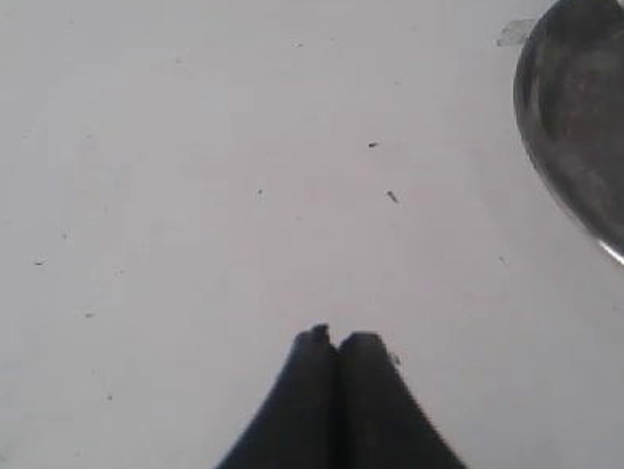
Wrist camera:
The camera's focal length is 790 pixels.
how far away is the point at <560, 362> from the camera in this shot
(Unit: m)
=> 0.260 meters
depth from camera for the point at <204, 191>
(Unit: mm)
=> 333 millimeters
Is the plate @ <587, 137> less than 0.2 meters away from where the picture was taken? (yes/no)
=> No
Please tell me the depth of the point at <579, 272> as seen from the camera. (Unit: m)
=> 0.284 meters
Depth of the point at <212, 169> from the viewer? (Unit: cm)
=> 34.2 centimeters
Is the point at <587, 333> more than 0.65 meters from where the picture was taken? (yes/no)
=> No
